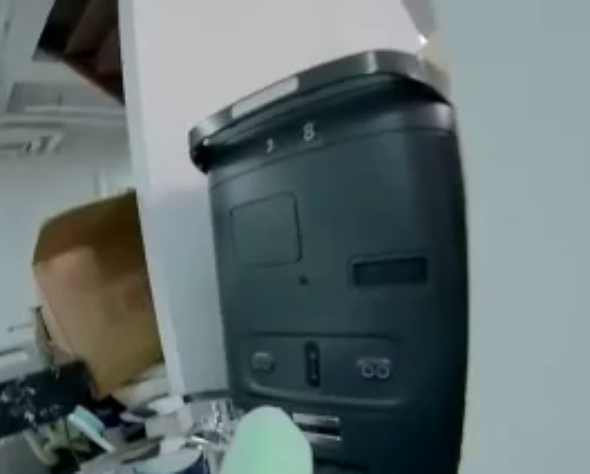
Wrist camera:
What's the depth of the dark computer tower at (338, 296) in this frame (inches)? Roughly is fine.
Roughly 22 inches from the viewpoint.
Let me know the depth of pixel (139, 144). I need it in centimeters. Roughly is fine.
91 centimeters.
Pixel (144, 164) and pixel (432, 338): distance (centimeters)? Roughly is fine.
~82 centimeters
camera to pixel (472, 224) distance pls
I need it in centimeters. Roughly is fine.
It's about 19 centimeters away.
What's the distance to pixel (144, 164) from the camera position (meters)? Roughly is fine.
Around 0.90 meters.
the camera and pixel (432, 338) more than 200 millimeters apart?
Yes
